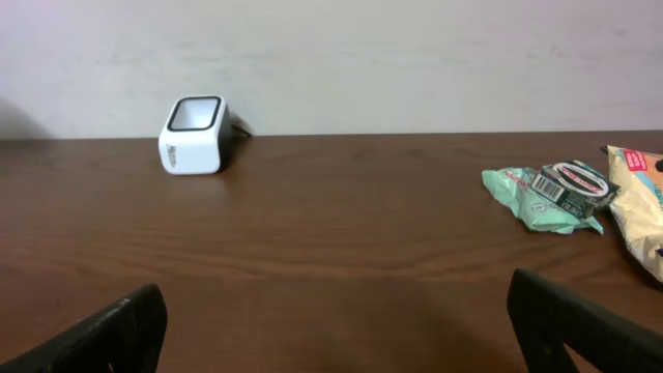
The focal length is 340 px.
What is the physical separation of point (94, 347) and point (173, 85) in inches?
23.53

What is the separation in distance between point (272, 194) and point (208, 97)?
204 millimetres

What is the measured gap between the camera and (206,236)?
0.39 meters

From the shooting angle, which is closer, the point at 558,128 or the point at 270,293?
the point at 270,293

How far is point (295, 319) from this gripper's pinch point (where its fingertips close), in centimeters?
20.8

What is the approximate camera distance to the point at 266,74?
0.56 m

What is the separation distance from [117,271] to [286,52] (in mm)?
392

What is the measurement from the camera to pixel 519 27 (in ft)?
1.66

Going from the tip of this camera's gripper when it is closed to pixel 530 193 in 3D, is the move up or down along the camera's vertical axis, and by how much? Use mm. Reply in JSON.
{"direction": "up", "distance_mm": 26}

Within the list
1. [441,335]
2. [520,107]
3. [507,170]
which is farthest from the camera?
[520,107]

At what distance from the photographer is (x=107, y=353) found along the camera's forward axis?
6.8 centimetres

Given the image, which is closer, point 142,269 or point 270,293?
point 270,293

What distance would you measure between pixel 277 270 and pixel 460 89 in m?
0.43

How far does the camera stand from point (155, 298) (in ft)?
0.28

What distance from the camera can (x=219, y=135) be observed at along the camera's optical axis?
1.593ft

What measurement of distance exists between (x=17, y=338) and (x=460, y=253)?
40.7 cm

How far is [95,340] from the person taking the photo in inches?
2.60

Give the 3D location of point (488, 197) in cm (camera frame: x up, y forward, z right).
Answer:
(-1.6, 42.7, 20.4)

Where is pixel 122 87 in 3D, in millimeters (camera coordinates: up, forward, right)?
(172, 589, -363)

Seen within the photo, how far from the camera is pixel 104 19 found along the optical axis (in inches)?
20.89

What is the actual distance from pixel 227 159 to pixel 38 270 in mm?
274

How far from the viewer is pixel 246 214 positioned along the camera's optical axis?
0.42m

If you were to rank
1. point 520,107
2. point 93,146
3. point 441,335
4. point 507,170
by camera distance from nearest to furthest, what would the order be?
point 441,335, point 507,170, point 520,107, point 93,146

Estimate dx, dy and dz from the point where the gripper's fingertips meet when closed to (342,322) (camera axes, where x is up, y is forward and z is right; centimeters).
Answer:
(-8.1, 18.7, 1.2)

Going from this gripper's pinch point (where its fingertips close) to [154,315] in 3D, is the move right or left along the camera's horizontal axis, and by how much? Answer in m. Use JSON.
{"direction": "left", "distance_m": 0.044}

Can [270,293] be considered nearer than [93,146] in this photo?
Yes

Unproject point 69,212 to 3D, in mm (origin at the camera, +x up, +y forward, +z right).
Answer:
(-36, 435, -338)
